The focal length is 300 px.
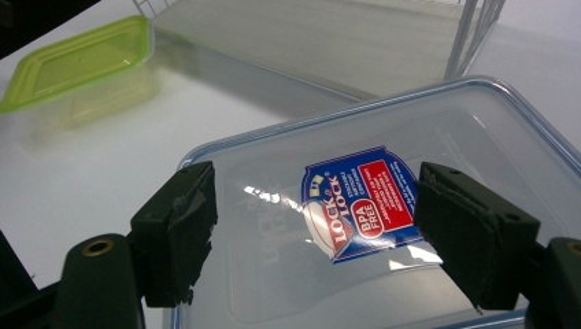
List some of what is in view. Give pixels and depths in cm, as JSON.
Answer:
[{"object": "green lid", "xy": [74, 65], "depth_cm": 31.4}]

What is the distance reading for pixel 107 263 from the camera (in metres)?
0.060

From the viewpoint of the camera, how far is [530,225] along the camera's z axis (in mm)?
63

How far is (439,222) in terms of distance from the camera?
86 mm

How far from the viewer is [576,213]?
0.613 ft

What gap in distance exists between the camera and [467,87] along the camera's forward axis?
0.256m

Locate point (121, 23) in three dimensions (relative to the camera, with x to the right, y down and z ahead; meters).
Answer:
(-0.195, -0.162, 0.342)

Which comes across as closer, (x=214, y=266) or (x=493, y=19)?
(x=214, y=266)

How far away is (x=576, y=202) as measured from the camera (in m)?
0.190

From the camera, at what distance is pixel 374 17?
1.032 feet

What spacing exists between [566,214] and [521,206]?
0.079 feet

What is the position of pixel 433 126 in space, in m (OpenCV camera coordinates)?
(0.115, -0.030, 0.238)

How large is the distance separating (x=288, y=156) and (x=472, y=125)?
0.487ft

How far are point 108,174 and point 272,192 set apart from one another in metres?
0.161

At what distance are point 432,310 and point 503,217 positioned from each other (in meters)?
0.134

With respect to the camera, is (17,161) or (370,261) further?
(17,161)

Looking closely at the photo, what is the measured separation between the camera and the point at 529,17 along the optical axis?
0.292m

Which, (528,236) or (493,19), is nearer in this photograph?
(528,236)
